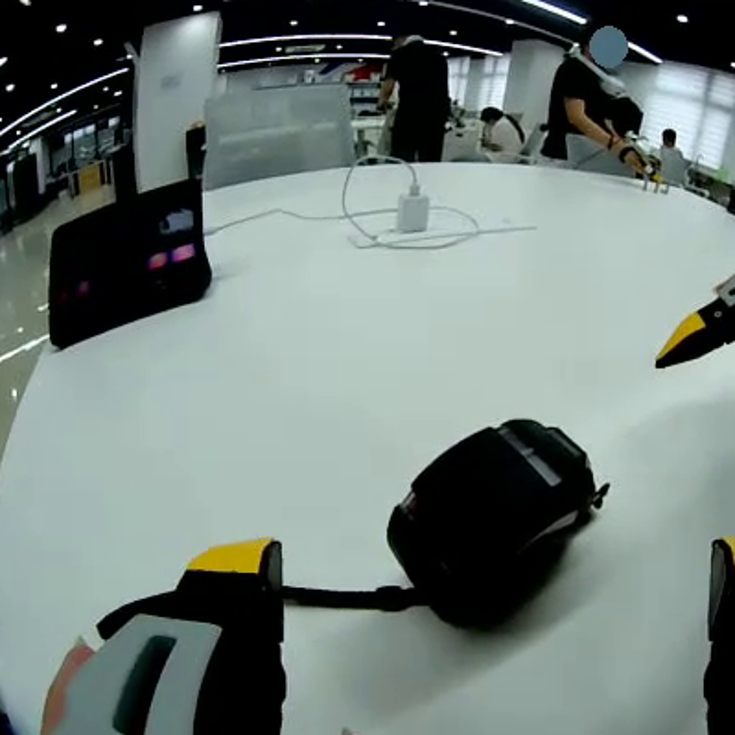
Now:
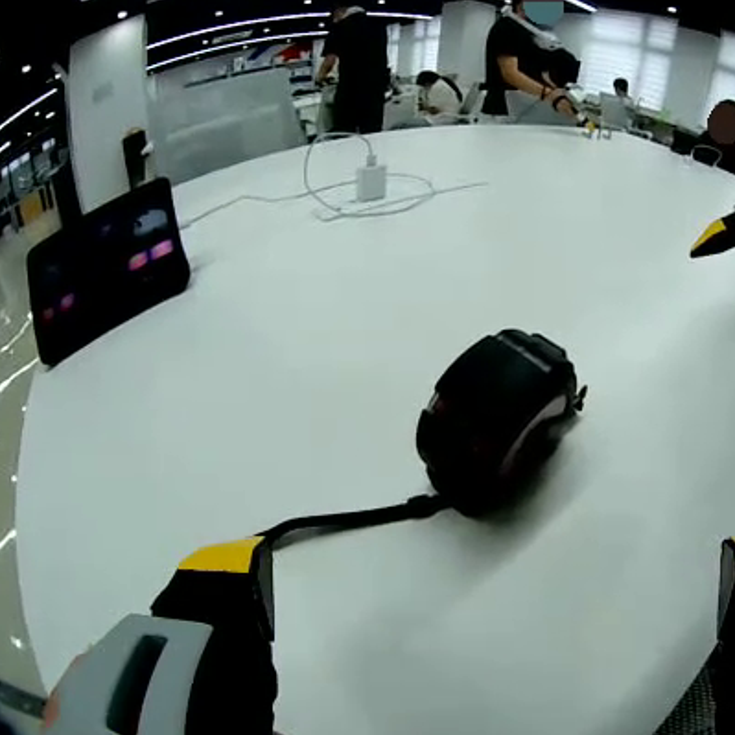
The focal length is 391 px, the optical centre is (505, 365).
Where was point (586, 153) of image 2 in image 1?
[641, 208]
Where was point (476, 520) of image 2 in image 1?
[452, 625]
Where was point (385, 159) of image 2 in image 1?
[430, 191]
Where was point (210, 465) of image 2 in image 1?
[183, 496]
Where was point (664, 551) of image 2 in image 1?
[664, 680]
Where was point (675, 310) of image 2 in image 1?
[720, 391]
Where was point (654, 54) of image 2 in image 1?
[716, 110]
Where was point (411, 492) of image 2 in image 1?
[382, 581]
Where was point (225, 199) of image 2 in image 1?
[265, 210]
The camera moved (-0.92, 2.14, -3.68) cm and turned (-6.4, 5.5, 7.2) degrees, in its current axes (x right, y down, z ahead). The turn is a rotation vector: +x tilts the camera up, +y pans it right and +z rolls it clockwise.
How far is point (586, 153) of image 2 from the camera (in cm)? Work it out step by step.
In image 1: (641, 208)
Lens distortion: too large to triangulate
Depth by eye ≈ 100.7 cm
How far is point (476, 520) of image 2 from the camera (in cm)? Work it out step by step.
In image 1: (452, 625)
Lens distortion: too large to triangulate
Depth by eye ≈ 19.8 cm
